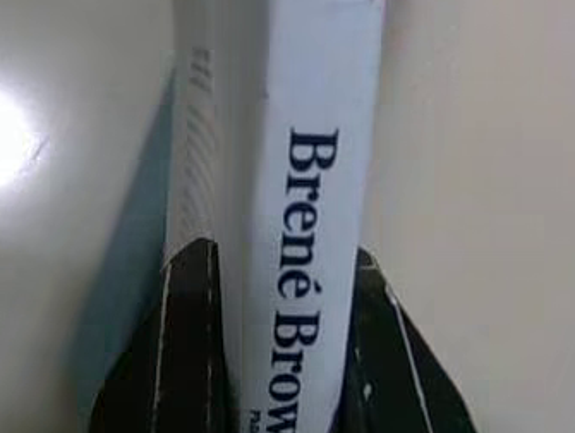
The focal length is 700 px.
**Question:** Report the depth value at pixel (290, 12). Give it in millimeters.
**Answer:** Around 64 millimeters.

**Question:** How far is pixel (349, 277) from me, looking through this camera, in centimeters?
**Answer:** Roughly 7.0 centimeters.

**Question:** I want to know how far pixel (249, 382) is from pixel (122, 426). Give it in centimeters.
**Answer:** About 1.3 centimeters apart.

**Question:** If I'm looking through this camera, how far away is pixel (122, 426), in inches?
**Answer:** Somewhere near 2.6 inches.

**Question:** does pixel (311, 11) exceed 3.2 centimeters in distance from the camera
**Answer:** Yep.

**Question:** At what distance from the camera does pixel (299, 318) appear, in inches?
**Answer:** Maybe 2.7 inches.

